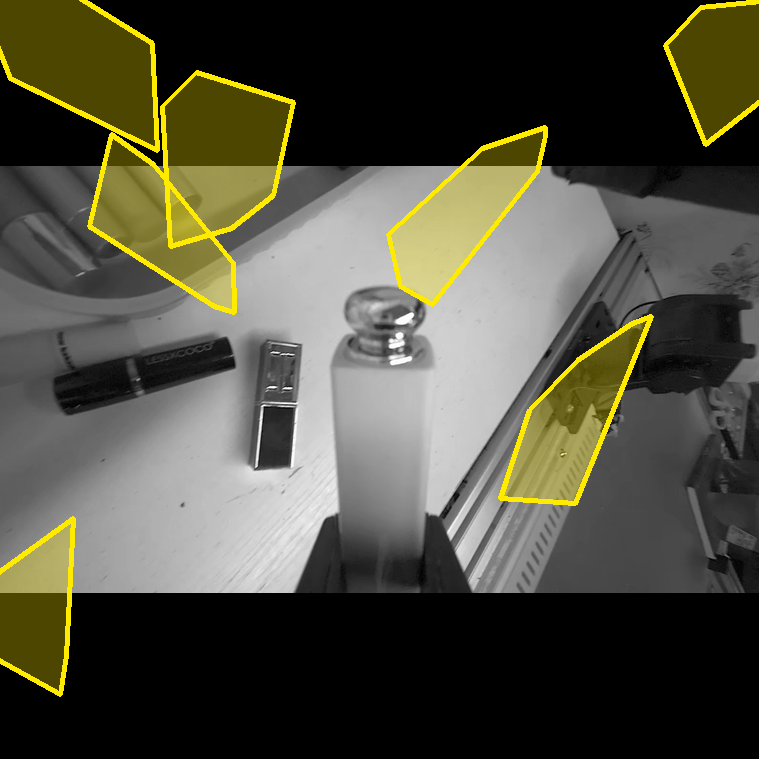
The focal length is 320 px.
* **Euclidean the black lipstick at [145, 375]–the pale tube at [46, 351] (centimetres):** 4.1
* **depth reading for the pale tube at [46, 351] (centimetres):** 15.4
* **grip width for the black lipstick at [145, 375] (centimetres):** 2.0
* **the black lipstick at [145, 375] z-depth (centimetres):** 16.9
